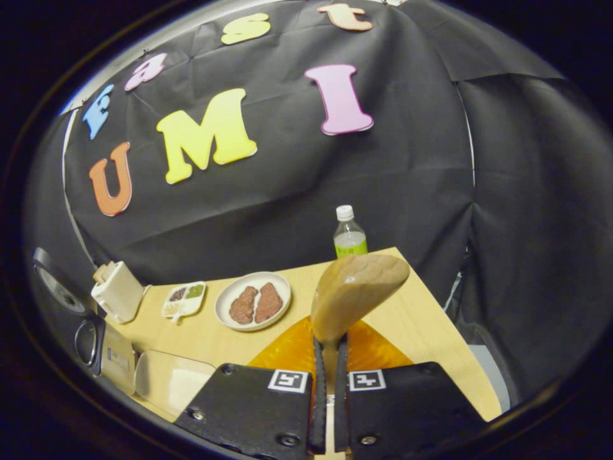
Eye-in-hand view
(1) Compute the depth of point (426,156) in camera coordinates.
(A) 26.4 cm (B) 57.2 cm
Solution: B
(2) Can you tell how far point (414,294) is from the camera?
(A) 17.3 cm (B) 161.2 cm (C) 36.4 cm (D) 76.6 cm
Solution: C
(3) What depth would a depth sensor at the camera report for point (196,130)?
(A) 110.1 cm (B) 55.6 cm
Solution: B
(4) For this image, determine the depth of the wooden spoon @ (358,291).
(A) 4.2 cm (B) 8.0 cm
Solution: B
